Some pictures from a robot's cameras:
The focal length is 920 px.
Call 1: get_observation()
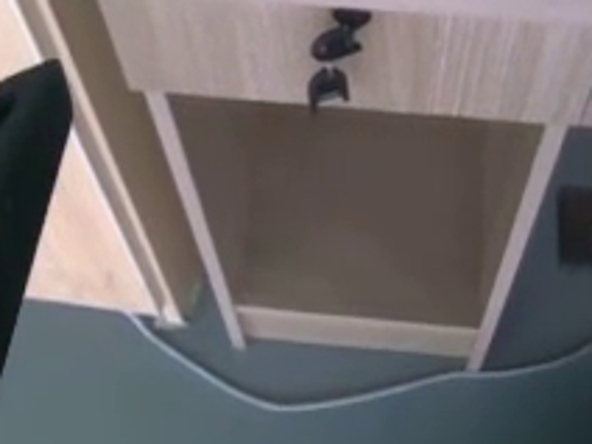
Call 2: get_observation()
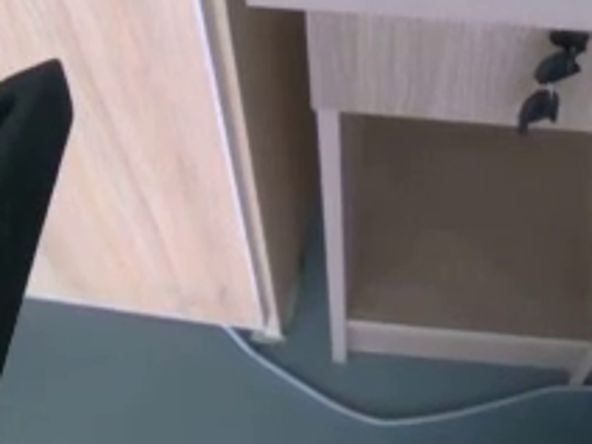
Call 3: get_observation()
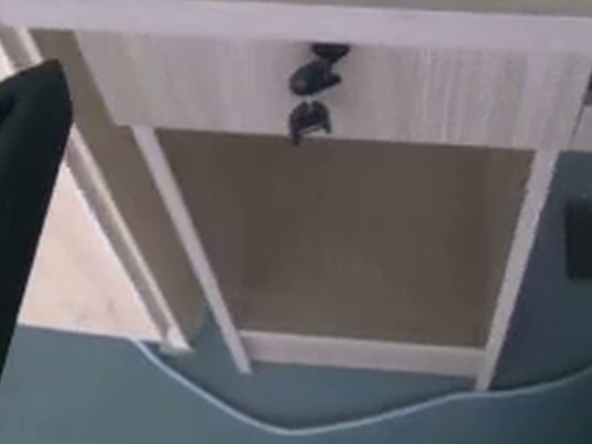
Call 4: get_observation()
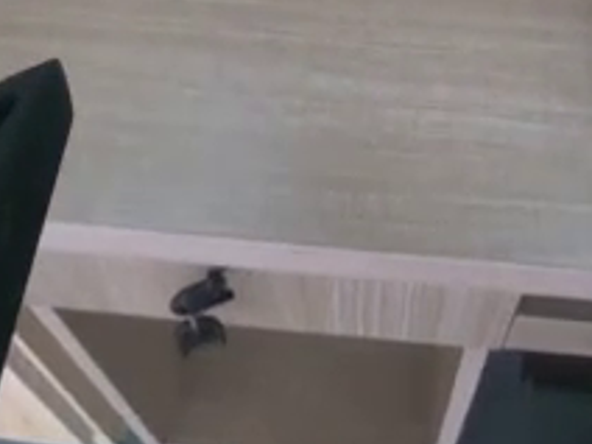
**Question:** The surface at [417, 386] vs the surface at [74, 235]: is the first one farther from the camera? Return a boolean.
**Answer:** True

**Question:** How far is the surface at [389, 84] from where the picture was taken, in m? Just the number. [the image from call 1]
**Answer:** 0.547

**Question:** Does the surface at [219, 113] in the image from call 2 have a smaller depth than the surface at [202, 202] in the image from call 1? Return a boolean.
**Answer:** True

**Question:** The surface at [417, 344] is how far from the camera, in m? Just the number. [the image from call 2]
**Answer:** 1.030

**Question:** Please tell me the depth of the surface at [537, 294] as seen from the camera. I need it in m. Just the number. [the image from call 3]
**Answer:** 1.109

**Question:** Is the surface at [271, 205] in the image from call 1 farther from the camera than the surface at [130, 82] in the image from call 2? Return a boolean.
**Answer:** True

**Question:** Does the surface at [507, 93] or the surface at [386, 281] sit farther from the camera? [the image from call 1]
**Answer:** surface at [386, 281]

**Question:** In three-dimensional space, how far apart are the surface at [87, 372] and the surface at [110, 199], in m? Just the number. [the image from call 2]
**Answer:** 0.374

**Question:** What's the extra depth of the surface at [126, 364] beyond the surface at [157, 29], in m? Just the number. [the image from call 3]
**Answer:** 0.638

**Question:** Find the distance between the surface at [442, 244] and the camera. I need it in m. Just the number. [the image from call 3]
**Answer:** 1.010

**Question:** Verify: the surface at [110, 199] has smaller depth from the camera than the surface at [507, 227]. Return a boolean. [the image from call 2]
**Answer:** True

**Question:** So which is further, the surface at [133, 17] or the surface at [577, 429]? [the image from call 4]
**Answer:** surface at [577, 429]

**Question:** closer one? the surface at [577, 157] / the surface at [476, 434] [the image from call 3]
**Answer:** surface at [476, 434]

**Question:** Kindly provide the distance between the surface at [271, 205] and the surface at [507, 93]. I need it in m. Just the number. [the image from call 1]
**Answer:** 0.516

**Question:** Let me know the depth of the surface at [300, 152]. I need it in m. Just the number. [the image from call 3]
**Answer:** 1.074

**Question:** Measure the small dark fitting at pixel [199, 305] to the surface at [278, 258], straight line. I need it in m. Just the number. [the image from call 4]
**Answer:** 0.058

